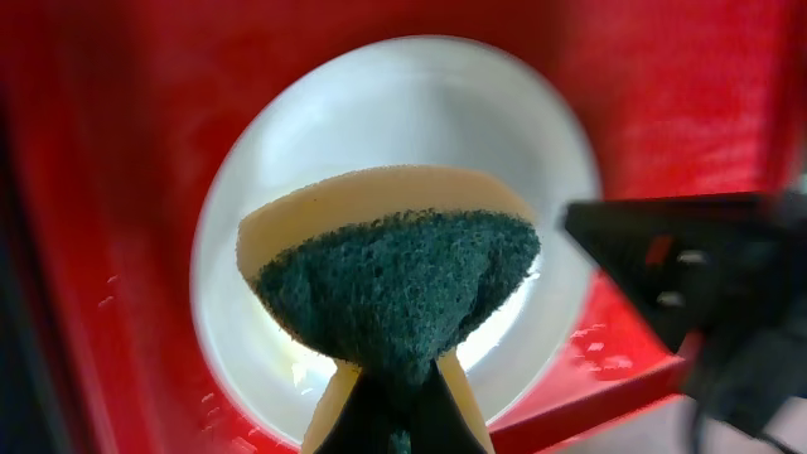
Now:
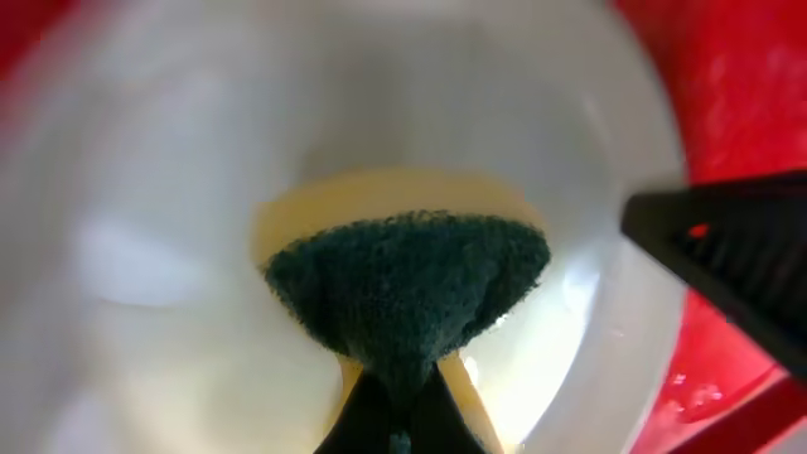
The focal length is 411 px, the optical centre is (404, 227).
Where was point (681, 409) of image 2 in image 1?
[598, 369]
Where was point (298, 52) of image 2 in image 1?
[361, 102]
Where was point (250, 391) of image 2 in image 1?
hidden
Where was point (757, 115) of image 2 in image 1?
[669, 161]
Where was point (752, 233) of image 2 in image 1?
[628, 238]
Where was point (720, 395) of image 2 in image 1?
[631, 364]
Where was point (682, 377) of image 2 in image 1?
[600, 345]
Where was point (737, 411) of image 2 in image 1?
[642, 379]
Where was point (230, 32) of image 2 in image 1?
[326, 88]
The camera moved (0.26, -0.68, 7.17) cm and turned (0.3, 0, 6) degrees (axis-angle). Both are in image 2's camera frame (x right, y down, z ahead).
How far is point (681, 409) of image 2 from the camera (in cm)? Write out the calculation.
Match in image 1: (598, 369)
Lens distortion: small
With the camera's turn undone = (598, 369) rotated by (-0.3, 0, -6) degrees = (612, 350)
Disparity in x = 612 - 681 = -69 px
Pixels from centre = 612 - 404 = 208 px
Depth = (focal length * move right - pixels from centre * move ahead) / disparity = (411 * 0.26 - 208 * 7.17) / (-69) = (106.86 - 1491.36) / (-69) = -1384.5 / (-69) = 20.1 cm
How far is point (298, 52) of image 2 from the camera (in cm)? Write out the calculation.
Match in image 1: (361, 102)
Lens distortion: small
With the camera's turn undone = (361, 102) rotated by (-0.3, 0, -6) degrees = (348, 110)
Disparity in y = 110 - 52 = 58 px
Pixels from centre = 110 - 227 = -117 px
Depth = (focal length * move down - pixels from centre * move ahead) / disparity = (411 * (-0.68) - (-117) * 7.17) / 58 = (-279.48 - (-838.89)) / 58 = 559.41 / 58 = 9.6 cm
